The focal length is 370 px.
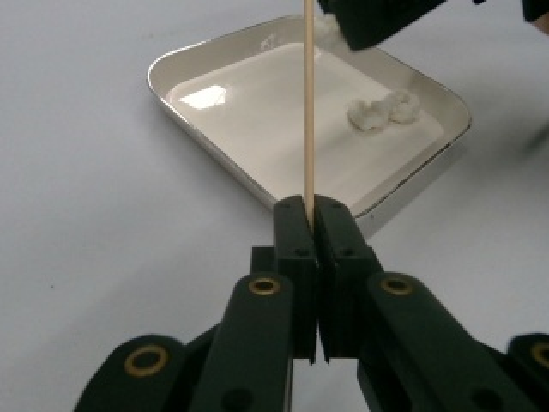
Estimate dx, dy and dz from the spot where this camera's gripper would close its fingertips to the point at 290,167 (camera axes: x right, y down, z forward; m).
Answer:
(0.001, -0.028, 0.084)

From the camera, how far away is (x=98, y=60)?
239 mm

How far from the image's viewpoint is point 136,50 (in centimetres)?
25.1

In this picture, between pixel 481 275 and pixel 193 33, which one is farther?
pixel 193 33

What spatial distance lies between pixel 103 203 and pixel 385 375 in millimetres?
148

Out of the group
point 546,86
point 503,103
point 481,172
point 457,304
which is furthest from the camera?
point 546,86

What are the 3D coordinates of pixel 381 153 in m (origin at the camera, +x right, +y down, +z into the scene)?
(0.061, -0.030, 0.214)

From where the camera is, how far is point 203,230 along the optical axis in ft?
0.55

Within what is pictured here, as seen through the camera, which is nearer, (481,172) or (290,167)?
(290,167)

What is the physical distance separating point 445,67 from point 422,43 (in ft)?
0.12

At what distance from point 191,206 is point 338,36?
0.18 meters

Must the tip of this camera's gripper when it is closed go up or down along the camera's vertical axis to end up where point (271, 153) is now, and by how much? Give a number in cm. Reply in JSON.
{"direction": "up", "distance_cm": 3.6}

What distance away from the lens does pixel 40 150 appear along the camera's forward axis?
185mm

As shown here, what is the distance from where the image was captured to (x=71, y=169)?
180 millimetres

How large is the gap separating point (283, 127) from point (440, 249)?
0.11 meters

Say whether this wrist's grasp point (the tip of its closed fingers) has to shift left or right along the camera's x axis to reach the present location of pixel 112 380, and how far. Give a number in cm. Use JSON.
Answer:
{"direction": "left", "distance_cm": 3.0}

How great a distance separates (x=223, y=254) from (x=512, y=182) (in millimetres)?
171

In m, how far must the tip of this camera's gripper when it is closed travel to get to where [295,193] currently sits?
0.07

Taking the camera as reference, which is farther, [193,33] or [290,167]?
[193,33]

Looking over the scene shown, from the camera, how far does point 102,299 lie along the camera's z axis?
142 mm

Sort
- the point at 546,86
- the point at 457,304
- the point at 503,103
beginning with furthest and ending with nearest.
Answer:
the point at 546,86, the point at 503,103, the point at 457,304

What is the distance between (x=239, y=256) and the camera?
6.34 inches

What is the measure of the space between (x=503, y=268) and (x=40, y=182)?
222 millimetres

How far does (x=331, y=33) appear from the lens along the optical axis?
0.886 ft

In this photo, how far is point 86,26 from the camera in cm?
26.2

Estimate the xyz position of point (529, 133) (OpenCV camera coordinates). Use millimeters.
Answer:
(169, -49, 249)

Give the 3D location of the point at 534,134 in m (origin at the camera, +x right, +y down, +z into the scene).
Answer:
(0.173, -0.047, 0.249)
